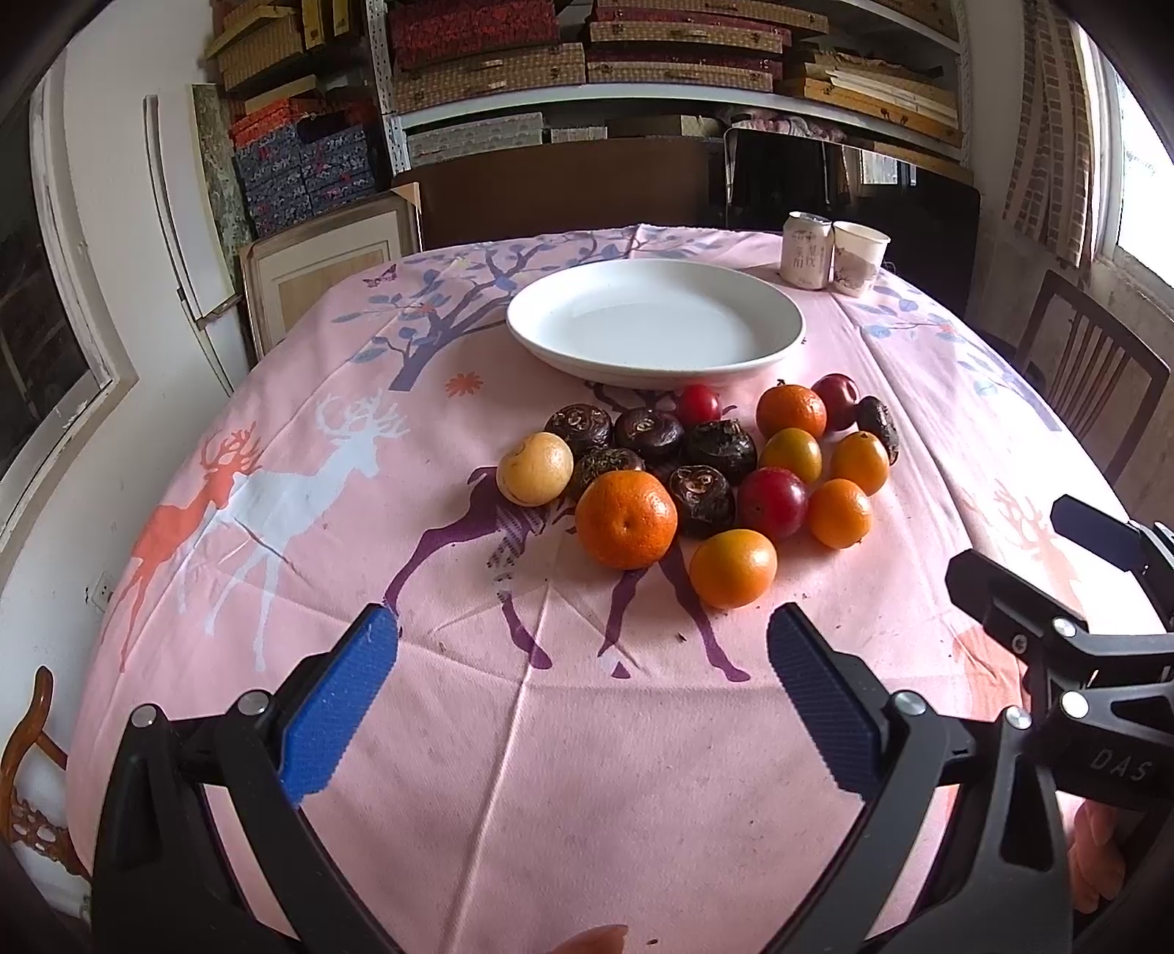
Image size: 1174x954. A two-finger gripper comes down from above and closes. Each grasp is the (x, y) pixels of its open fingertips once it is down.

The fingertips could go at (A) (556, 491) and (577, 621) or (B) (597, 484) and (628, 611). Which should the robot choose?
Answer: B

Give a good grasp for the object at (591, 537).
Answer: [[558, 547], [697, 532]]

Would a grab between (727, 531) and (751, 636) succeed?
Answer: Yes

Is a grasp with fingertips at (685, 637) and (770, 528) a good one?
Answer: No

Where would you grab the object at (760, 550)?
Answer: [[663, 584], [791, 567]]

